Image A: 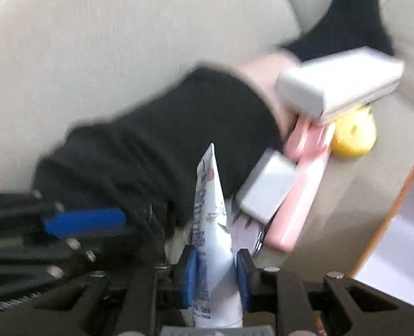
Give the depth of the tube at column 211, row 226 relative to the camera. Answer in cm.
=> Depth: 12 cm.
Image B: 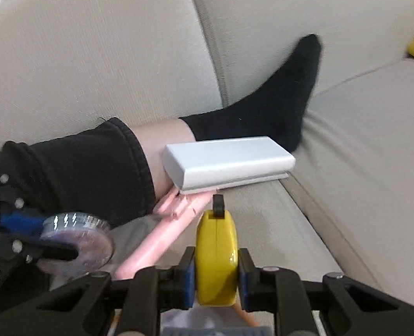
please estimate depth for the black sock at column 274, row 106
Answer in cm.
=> Close to 38 cm.
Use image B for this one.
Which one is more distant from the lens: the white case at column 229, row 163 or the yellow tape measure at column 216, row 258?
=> The white case is more distant.
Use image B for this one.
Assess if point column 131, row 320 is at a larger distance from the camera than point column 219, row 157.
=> No
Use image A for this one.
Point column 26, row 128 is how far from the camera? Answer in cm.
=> Maybe 27 cm.
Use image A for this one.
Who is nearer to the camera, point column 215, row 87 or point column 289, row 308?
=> point column 289, row 308
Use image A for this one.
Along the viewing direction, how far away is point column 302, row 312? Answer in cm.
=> 6 cm, roughly.
